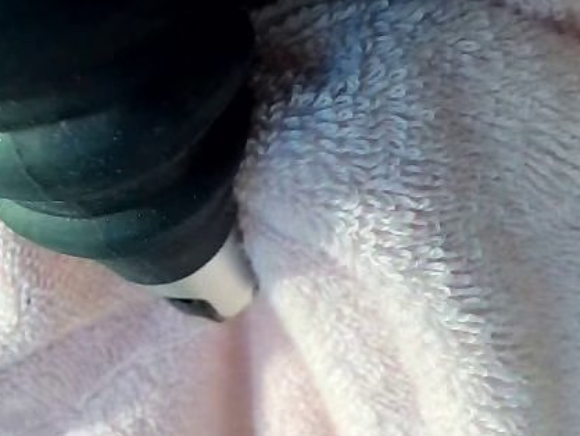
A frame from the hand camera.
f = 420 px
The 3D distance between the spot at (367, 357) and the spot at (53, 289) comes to 5.9 cm.
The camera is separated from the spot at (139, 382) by 9.4 cm.
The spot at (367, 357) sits 8.0 cm from the camera.
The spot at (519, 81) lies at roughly 6.1 cm from the camera.
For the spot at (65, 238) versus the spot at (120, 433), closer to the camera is the spot at (65, 238).
